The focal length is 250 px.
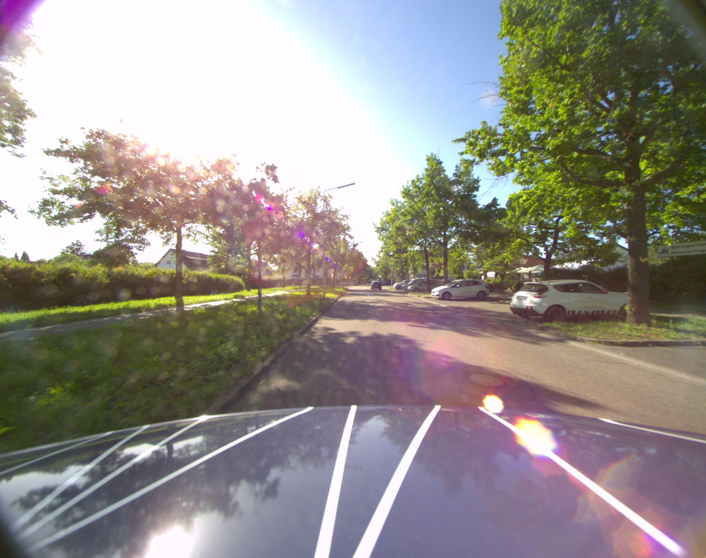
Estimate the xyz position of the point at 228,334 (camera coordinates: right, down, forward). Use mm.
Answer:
(-3449, 1433, 6782)

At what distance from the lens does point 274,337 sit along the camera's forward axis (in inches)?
247

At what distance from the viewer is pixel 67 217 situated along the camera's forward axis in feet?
41.9

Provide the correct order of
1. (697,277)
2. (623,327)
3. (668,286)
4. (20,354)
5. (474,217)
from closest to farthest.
(20,354)
(623,327)
(697,277)
(668,286)
(474,217)

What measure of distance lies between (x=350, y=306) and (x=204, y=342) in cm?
1046

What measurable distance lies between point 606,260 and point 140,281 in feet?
116

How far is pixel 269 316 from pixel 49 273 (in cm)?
1343

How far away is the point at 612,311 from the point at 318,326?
33.9ft

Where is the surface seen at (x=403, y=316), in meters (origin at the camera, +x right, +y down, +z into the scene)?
(2.26, 1.57, 11.31)

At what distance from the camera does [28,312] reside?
11710 mm

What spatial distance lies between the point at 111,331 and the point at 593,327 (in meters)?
13.9

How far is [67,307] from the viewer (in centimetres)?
1326

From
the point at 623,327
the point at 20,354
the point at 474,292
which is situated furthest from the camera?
the point at 474,292

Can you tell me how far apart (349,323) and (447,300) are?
11.9 metres

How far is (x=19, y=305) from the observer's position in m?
11.5

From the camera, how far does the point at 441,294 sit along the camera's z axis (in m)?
18.9

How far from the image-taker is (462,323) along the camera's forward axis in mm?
9785

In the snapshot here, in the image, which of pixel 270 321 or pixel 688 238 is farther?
pixel 688 238

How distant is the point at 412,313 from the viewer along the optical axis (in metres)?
12.3

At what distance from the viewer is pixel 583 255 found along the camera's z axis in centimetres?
2149

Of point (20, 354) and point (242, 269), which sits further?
point (242, 269)

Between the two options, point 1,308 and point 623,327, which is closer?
point 623,327

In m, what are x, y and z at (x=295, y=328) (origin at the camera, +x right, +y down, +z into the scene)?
(-1.88, 1.48, 7.89)
